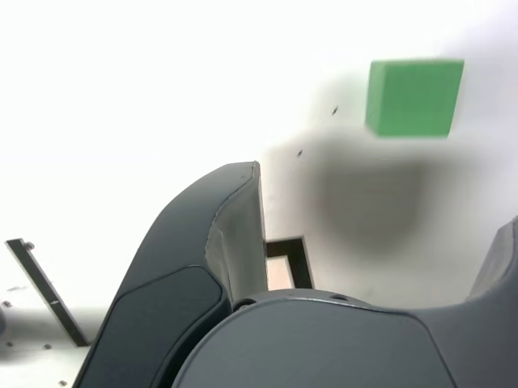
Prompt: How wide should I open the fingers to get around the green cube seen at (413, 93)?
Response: My estimate is 5 cm.

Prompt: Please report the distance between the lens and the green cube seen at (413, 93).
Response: The green cube seen at (413, 93) sits about 17 cm away.

